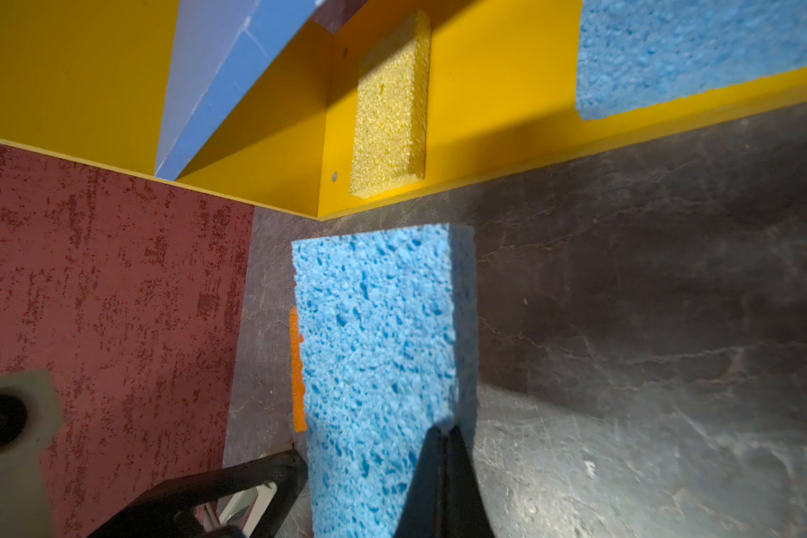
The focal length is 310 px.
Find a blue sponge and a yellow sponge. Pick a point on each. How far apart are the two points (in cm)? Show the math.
Blue sponge: at (386, 288), depth ≈ 10.2 cm
Yellow sponge: at (393, 83), depth ≈ 24.0 cm
Difference across the image ≈ 14.0 cm
Depth difference = 24.0 − 10.2 = 13.8 cm
Distance = √(difference across the image² + depth difference²) = √(14.0² + 13.8²) = 19.7 cm
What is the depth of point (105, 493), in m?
0.445
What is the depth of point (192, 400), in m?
0.519
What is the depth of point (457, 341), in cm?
9.1
